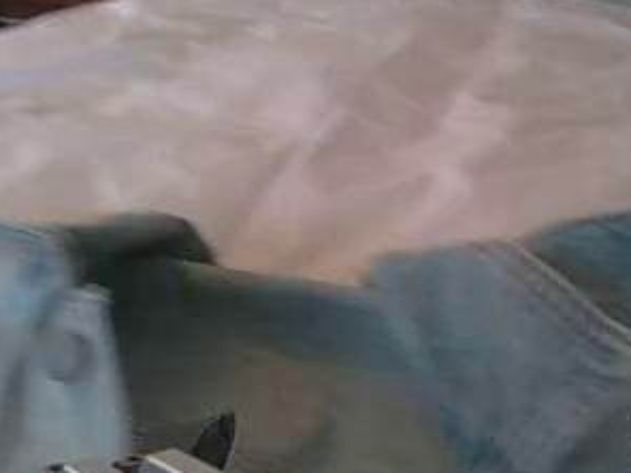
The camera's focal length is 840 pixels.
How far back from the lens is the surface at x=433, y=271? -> Around 0.330 meters
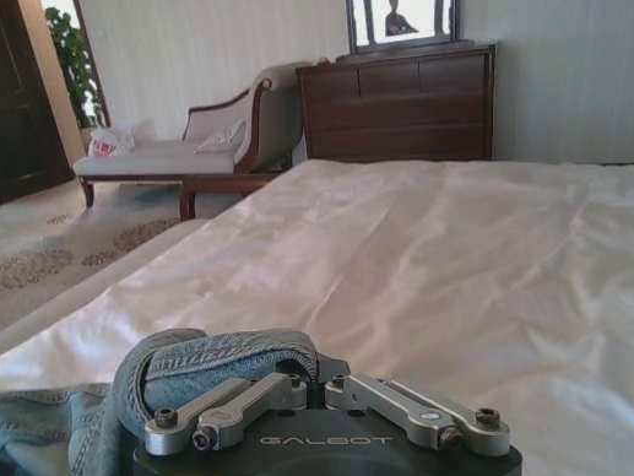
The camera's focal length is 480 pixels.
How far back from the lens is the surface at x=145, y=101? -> Around 4.171 meters
